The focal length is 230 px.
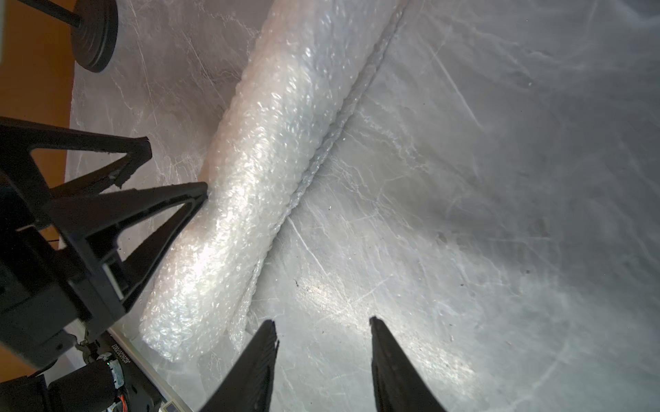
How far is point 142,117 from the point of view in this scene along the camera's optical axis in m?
0.31

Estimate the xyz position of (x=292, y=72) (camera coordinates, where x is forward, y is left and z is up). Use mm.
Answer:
(152, 20, 79)

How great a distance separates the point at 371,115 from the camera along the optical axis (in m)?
0.17

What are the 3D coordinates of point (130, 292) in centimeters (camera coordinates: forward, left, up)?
(13.0, 10.8, -4.7)

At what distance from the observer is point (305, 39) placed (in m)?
0.15

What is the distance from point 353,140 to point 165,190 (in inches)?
5.15

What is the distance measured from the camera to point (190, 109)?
266mm

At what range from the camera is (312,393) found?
0.655 feet

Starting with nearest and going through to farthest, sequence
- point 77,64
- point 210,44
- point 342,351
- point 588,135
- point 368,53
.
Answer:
point 588,135, point 368,53, point 342,351, point 210,44, point 77,64

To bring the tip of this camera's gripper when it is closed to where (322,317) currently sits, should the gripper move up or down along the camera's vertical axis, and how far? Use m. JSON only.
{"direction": "down", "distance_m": 0.040}

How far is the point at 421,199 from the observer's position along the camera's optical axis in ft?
0.52

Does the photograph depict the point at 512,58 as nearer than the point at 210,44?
Yes

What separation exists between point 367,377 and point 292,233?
0.12m

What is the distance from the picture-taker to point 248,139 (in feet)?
0.53

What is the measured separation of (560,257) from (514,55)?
0.363 ft

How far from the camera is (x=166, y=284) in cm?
18.5

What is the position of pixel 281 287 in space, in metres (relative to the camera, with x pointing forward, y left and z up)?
(0.212, 0.038, -0.073)

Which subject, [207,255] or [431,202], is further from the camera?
[207,255]

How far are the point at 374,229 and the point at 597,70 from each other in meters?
0.14

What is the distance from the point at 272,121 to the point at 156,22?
27.2 centimetres

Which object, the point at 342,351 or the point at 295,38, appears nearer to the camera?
the point at 295,38

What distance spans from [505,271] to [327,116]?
0.15m

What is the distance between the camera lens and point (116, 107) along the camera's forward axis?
341mm

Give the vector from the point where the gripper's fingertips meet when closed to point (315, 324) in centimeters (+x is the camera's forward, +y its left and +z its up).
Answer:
(10.2, 0.7, -4.7)

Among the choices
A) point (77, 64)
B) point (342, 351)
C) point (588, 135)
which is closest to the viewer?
point (588, 135)

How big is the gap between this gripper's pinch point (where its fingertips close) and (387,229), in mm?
92

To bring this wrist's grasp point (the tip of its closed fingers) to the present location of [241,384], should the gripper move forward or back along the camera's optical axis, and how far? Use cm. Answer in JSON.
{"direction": "back", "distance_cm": 3.2}
